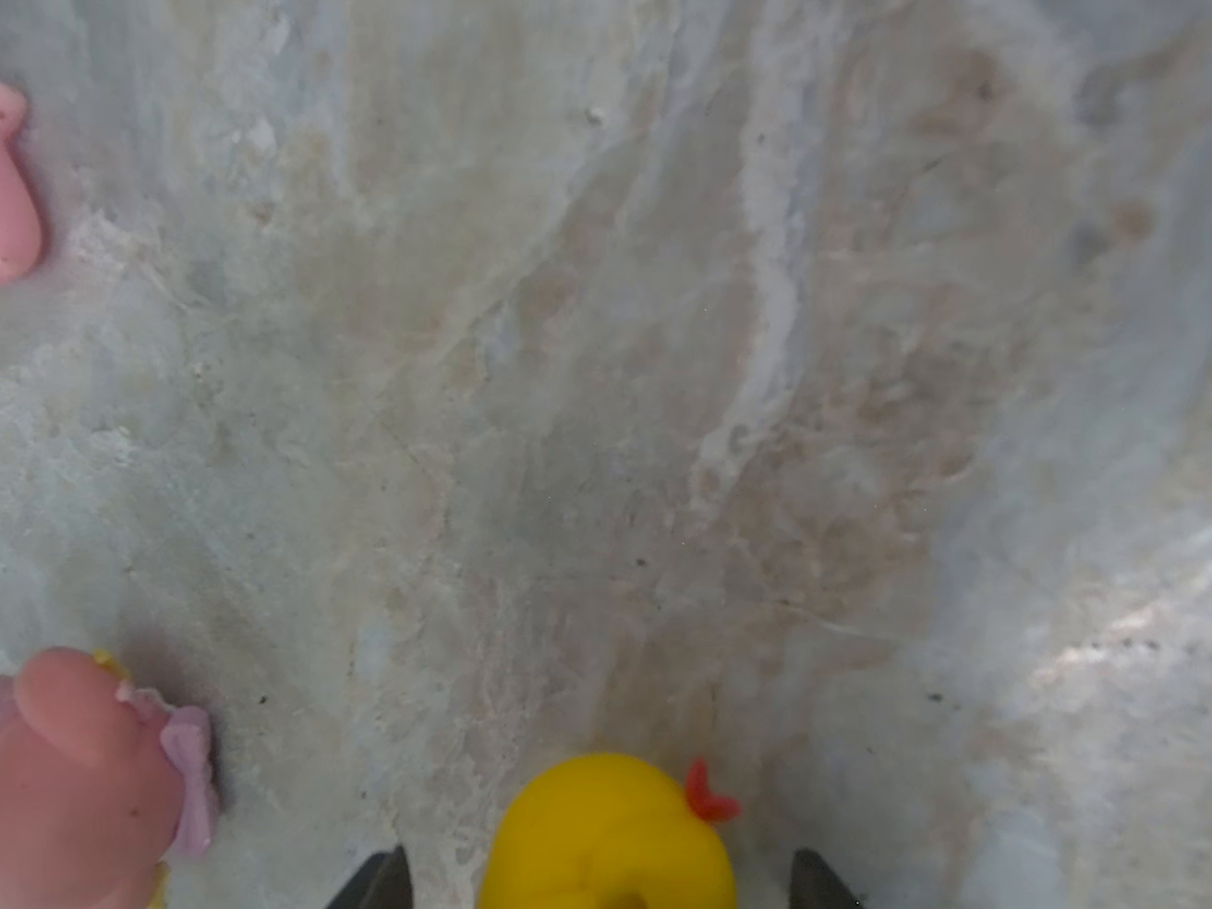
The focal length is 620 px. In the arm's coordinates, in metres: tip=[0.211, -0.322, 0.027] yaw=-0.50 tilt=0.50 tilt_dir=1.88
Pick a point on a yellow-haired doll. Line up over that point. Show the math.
Yellow-haired doll: pixel (611, 890)
Spot straight below the gripper: (595, 876)
Gap right in the image ~ 0.009 m
Gap up in the image ~ 0.011 m (as if seen from straight overhead; perspective puts the point's pixel below the landing spot)
Image right, in the arm's axes = (cos(yaw), sin(yaw)) = (cos(-0.50), sin(-0.50)) = (0.878, -0.479)
Image up, in the arm's axes = (-sin(yaw), cos(yaw)) = (0.479, 0.878)
Move = gap right * image right + gap up * image up = 0.009 * (0.878, -0.479) + 0.011 * (0.479, 0.878) = (0.013, 0.005) m
New position = tip + move = (0.211, -0.322) + (0.013, 0.005) = (0.224, -0.317) m
Distance to move = sqrt(0.013**2 + 0.005**2) = 0.014 m
Lined up to begin with (within 0.02 m)? 0.014 < 0.02, so yes
